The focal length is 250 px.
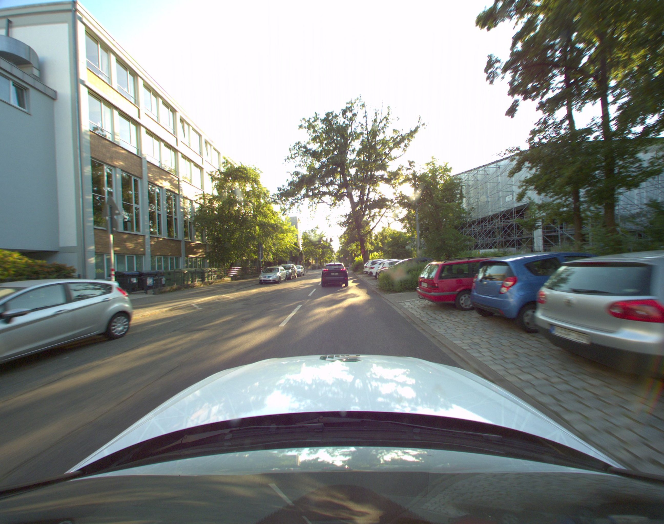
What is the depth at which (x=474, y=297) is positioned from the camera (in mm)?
5988

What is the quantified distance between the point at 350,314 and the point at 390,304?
2.38 metres

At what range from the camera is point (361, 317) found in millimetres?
6852

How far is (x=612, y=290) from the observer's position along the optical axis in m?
2.84

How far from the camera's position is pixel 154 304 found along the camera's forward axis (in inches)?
443

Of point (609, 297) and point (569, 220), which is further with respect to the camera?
point (569, 220)

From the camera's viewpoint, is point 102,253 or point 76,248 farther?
point 102,253

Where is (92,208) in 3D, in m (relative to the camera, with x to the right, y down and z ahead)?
(-15.17, -3.20, 15.45)

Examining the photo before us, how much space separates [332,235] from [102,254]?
21.1m

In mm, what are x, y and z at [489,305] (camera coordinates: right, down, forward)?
(3352, 965, 5456)

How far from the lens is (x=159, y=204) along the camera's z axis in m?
21.9

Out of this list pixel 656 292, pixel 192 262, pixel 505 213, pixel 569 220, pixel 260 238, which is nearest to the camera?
pixel 656 292

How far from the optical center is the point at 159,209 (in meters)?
21.9

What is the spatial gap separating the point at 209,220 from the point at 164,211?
4044 millimetres

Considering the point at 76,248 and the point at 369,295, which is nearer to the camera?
the point at 369,295

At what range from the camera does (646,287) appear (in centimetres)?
264

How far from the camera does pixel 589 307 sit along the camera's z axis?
9.74 ft

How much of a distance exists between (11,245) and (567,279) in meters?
22.2

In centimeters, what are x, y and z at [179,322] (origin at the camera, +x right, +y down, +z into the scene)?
(-457, 179, 724)

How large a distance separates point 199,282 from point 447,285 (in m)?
19.4

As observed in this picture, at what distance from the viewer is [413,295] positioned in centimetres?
1040

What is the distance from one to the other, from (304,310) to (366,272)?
17754 mm

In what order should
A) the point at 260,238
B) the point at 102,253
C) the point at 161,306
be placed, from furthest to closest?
the point at 260,238 → the point at 102,253 → the point at 161,306
